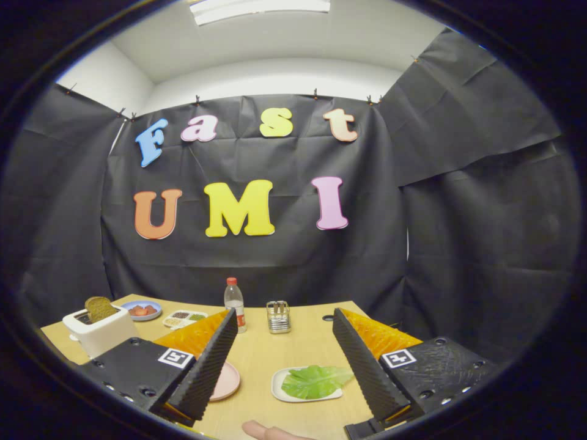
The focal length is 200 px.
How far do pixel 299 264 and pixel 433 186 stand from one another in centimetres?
79.8

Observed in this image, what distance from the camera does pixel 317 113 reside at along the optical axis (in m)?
1.058

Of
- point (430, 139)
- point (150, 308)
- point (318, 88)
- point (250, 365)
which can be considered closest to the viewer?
point (250, 365)

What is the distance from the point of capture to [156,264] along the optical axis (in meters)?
0.858

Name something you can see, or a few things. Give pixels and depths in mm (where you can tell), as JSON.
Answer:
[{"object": "red cap", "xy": [232, 281], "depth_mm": 573}, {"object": "small metal holder", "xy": [278, 315], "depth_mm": 587}, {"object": "white toaster", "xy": [100, 330]}, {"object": "divided white dish", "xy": [184, 318], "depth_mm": 581}, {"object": "small white tray", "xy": [283, 390]}, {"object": "pink plate", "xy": [227, 379]}]

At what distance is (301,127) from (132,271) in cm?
138.3

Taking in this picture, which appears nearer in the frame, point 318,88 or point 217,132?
point 217,132

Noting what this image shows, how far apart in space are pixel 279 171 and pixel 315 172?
0.195m

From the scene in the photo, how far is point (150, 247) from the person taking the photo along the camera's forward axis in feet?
2.838

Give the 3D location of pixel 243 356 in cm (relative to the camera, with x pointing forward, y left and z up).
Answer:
(40.9, 14.3, -44.1)

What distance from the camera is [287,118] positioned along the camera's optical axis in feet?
3.402

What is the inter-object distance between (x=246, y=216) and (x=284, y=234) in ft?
0.723

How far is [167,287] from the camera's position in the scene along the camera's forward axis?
85.1 centimetres

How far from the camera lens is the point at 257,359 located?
400 mm

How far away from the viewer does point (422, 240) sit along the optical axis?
2.716ft

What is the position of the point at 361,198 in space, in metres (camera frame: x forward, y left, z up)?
(1.013, -0.366, 0.131)

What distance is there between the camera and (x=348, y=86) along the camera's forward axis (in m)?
1.096

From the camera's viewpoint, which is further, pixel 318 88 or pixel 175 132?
pixel 318 88
